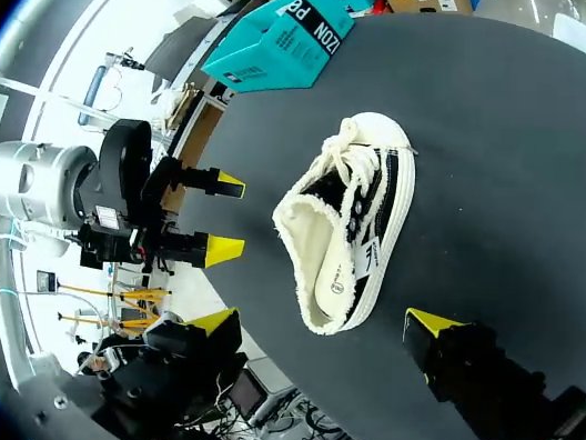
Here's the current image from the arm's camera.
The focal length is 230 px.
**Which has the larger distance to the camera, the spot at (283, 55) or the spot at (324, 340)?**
The spot at (283, 55)

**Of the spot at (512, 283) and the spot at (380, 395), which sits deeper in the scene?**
The spot at (380, 395)

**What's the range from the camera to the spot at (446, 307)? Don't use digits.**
One hundred eighty-eight millimetres

